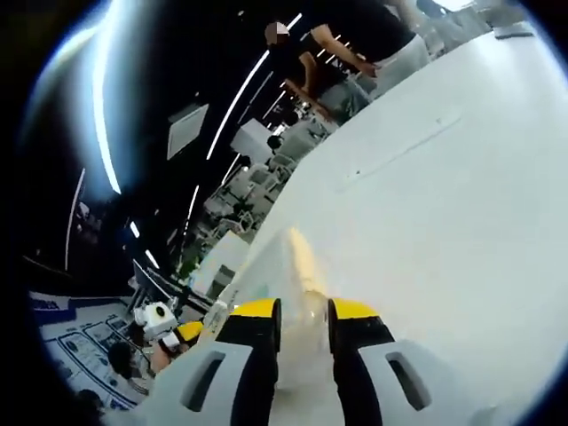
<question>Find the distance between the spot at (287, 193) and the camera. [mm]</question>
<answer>789 millimeters</answer>
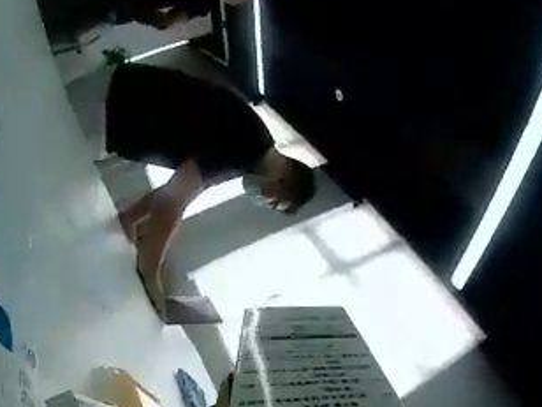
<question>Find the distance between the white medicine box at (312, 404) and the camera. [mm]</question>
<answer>91 millimeters</answer>
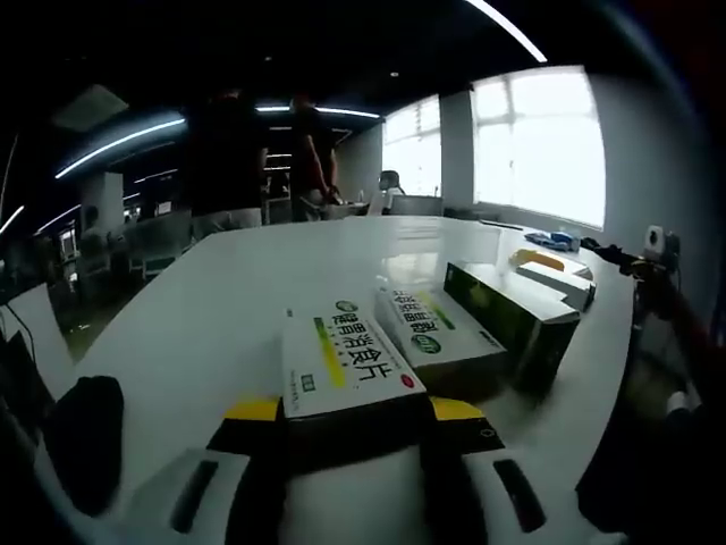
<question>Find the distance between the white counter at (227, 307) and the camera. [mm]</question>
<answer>248 millimeters</answer>
